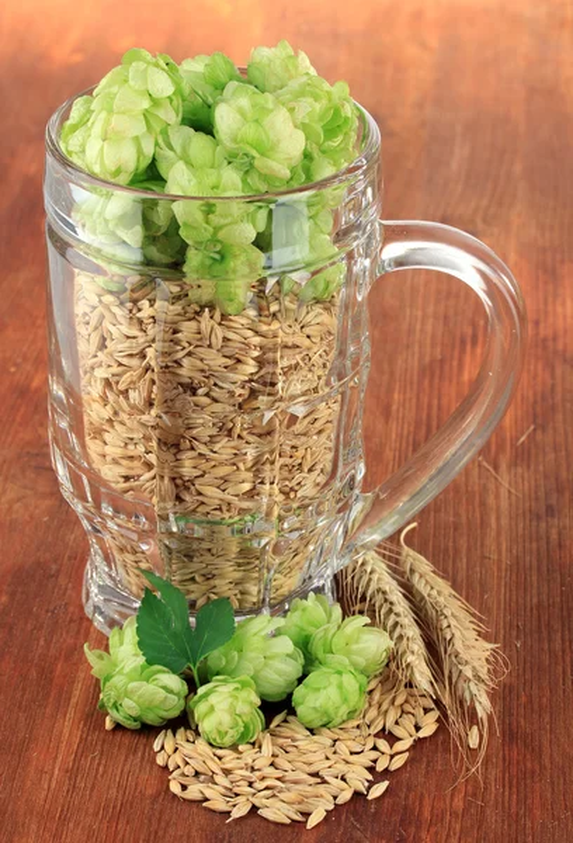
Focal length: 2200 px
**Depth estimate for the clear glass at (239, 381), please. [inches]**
It's roughly 24.3 inches from the lens.

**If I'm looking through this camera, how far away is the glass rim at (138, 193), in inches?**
It's roughly 23.3 inches from the lens.

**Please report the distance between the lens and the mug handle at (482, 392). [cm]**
Estimated at 67.1 centimeters.

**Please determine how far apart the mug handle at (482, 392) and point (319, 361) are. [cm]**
Around 6.3 centimeters, point to point.

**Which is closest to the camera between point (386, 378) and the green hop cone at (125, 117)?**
the green hop cone at (125, 117)

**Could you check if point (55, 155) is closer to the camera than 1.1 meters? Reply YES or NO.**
YES

